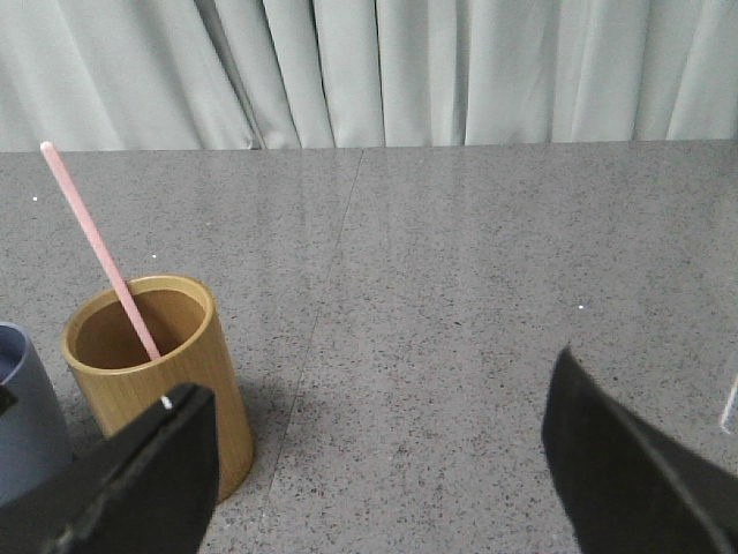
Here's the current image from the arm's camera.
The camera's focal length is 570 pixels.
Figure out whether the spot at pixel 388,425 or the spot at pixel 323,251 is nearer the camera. the spot at pixel 388,425
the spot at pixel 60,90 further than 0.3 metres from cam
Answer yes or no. yes
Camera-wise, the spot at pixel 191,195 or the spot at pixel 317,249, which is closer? the spot at pixel 317,249
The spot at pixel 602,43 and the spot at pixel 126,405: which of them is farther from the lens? the spot at pixel 602,43
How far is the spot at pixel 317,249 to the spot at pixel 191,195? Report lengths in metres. 0.214 metres
